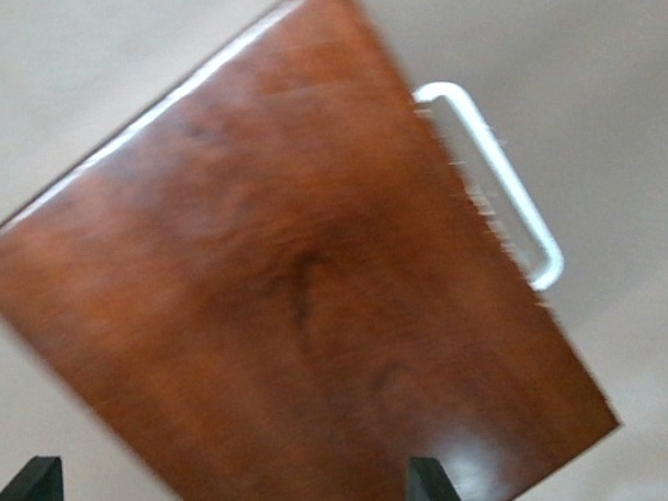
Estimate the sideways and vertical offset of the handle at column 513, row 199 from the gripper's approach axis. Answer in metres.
right 0.173 metres, then up 0.076 metres
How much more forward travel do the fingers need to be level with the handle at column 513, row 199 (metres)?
approximately 0.241 metres
